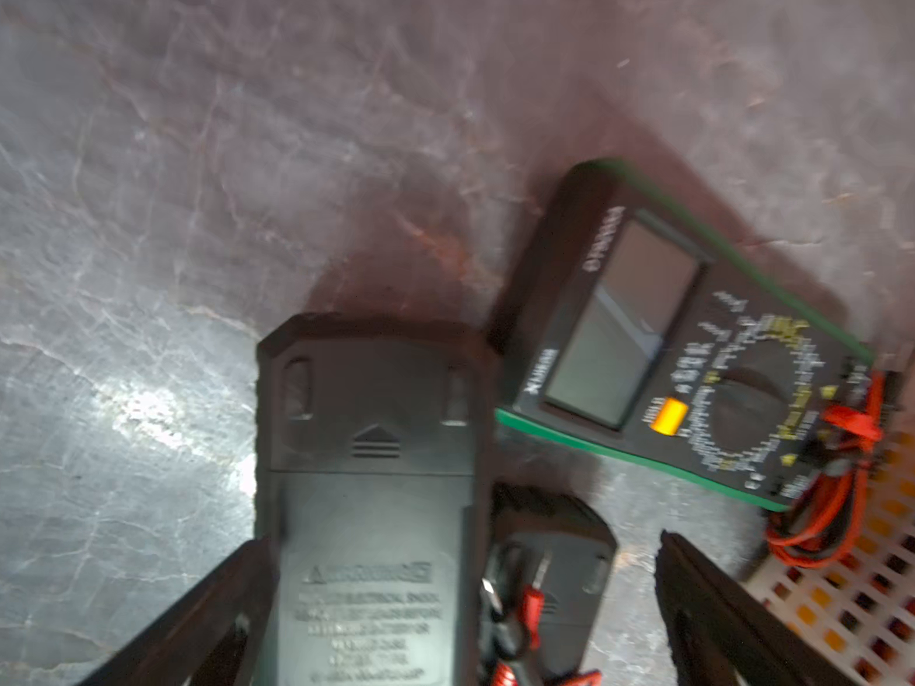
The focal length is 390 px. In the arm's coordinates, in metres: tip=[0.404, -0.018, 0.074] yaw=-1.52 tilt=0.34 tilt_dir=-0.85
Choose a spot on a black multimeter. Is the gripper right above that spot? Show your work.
Black multimeter: pixel (372, 472)
Spot straight below the gripper: (451, 519)
Gap right in the image ~ -0.019 m
Gap up in the image ~ 0.014 m
Image right, in the arm's axes = (cos(yaw), sin(yaw)) = (cos(-1.52), sin(-1.52)) = (0.051, -0.999)
Image up, in the arm's axes = (-sin(yaw), cos(yaw)) = (0.999, 0.051)
Move = gap right * image right + gap up * image up = -0.019 * (0.051, -0.999) + 0.014 * (0.999, 0.051) = (0.013, 0.020) m
Goal = tip + move = (0.404, -0.018) + (0.013, 0.020) = (0.417, 0.002) m
Distance to move = sqrt(0.013**2 + 0.020**2) = 0.024 m
Lined up (within 0.02 m)? 0.024 >= 0.02, so no
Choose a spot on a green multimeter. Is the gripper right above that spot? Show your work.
Green multimeter: pixel (664, 350)
Spot straight below the gripper: (451, 519)
Gap right in the image ~ 0.083 m
Gap up in the image ~ 0.032 m
Image right, in the arm's axes = (cos(yaw), sin(yaw)) = (cos(-1.52), sin(-1.52)) = (0.051, -0.999)
Image up, in the arm's axes = (-sin(yaw), cos(yaw)) = (0.999, 0.051)
Move = gap right * image right + gap up * image up = 0.083 * (0.051, -0.999) + 0.032 * (0.999, 0.051) = (0.036, -0.081) m
Goal = tip + move = (0.404, -0.018) + (0.036, -0.081) = (0.440, -0.099) m
Distance to move = sqrt(0.036**2 + (-0.081)**2) = 0.089 m
Lined up (within 0.02 m)? 0.089 >= 0.02, so no
